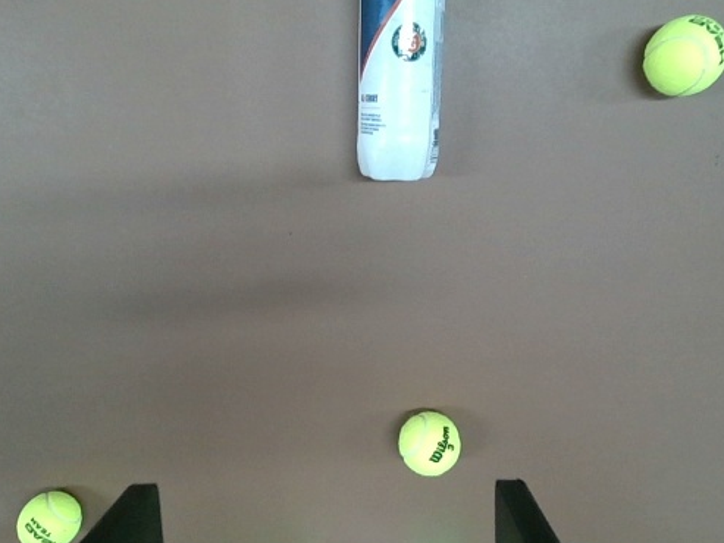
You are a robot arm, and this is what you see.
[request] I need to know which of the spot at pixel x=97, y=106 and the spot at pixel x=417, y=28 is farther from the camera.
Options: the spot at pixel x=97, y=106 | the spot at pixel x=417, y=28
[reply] the spot at pixel x=97, y=106
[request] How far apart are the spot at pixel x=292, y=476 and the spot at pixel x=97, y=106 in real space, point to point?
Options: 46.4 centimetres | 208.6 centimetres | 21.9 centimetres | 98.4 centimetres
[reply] 46.4 centimetres
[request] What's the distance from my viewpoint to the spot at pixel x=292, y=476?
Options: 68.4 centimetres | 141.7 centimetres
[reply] 68.4 centimetres
